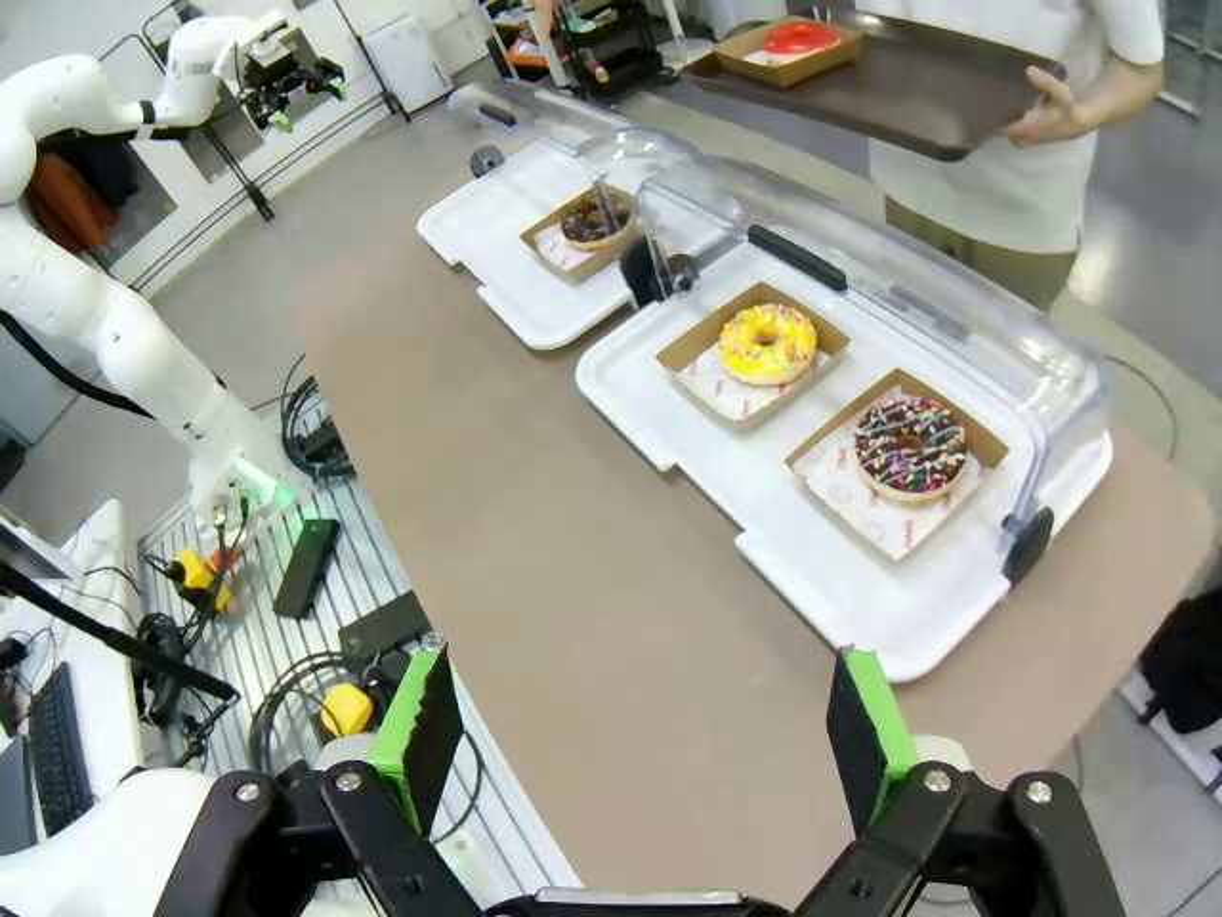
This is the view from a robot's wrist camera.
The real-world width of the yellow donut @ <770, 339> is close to 9 cm.
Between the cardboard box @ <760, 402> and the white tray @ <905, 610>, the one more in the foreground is the white tray.
